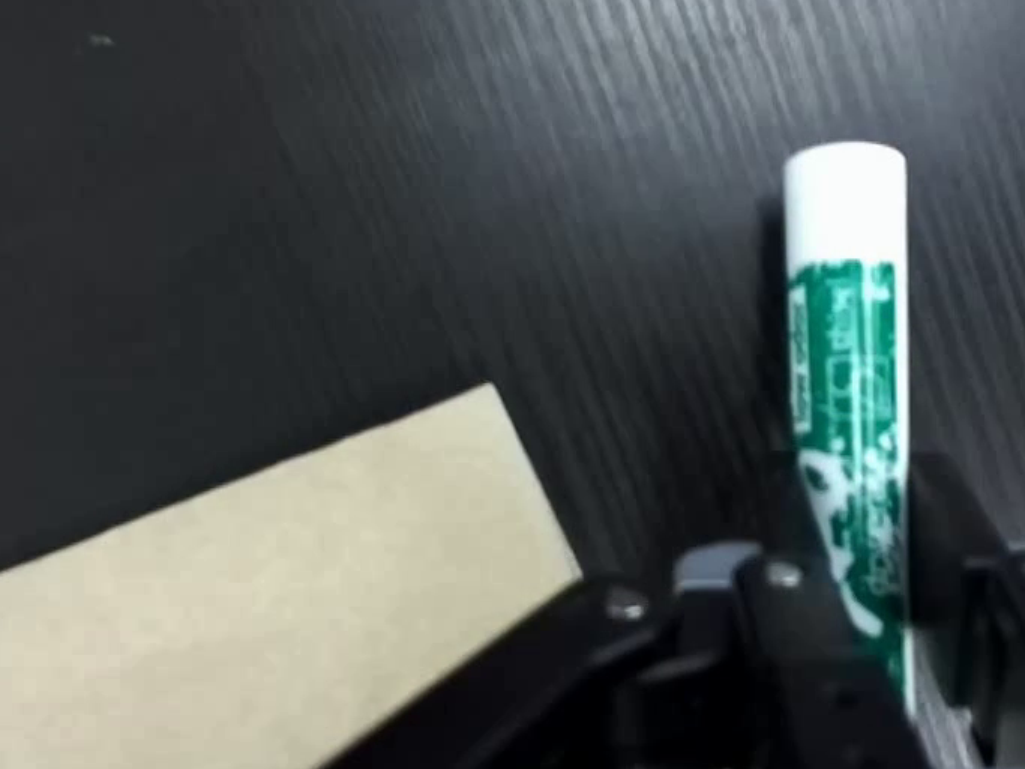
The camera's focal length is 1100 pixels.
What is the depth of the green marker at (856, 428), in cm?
16.0
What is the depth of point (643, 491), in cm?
19.4
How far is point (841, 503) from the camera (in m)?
0.157
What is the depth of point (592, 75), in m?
0.183
